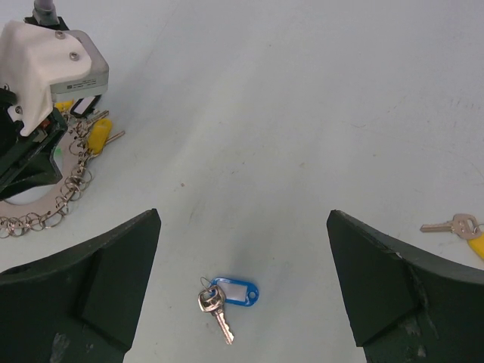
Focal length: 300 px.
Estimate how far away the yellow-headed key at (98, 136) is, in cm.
38.1
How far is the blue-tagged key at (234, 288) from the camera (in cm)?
28.7
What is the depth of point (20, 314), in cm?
5.9
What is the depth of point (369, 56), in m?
0.369
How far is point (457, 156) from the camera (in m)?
0.313
